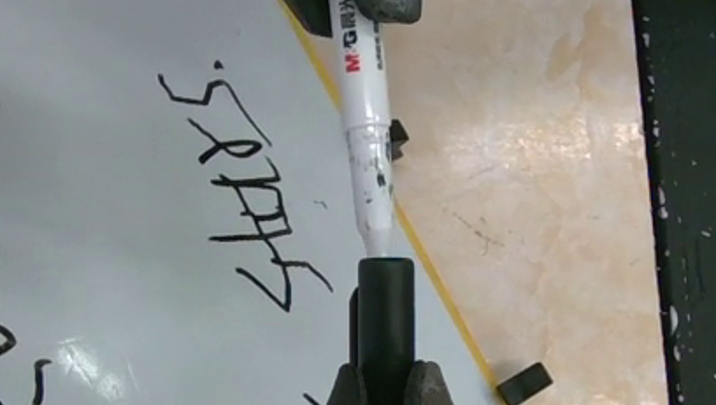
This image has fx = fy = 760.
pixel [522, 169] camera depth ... 41.7 cm
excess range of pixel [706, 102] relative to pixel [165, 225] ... 13.5 cm
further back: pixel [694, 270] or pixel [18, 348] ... pixel [694, 270]
